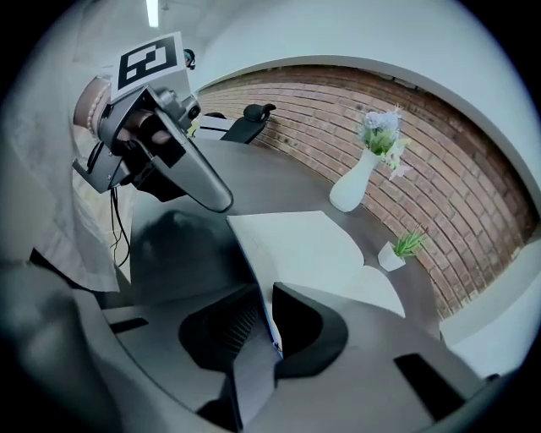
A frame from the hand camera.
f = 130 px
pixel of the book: x=304, y=246
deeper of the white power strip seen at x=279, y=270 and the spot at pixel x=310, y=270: not in frame
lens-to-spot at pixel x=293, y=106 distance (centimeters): 73
